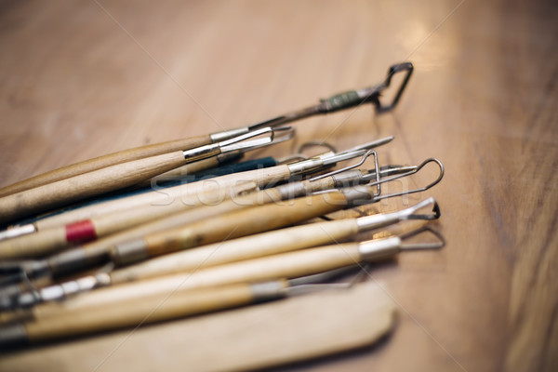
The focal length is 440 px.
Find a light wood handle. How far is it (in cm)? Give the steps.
Pixel: (220, 276)
Edge pixels: (36, 310), (357, 251)
Size in pixels = sqrt((357 - 36)**2 + (310 - 251)**2) = 326 px
Real size ~ 11.3 cm
Distance from the camera = focal length * real size / size in pixels = 440 * 11.3 / 326 = 15.3 cm
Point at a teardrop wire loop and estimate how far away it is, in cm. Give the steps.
Pixel: (410, 174)
Edge pixels: (373, 199), (443, 167)
Size in pixels = sqrt((443 - 373)**2 + (199 - 167)**2) = 77 px
Real size ~ 3.2 cm
Distance from the camera = focal length * real size / size in pixels = 440 * 3.2 / 77 = 18.3 cm
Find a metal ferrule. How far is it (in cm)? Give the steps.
Pixel: (74, 286)
Edge pixels: (41, 296), (110, 277)
Size in pixels = sqrt((110 - 41)**2 + (296 - 277)**2) = 72 px
Real size ~ 2.3 cm
Distance from the camera = focal length * real size / size in pixels = 440 * 2.3 / 72 = 14.1 cm
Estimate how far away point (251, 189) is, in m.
0.17
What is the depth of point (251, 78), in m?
0.24
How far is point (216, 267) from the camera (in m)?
0.15
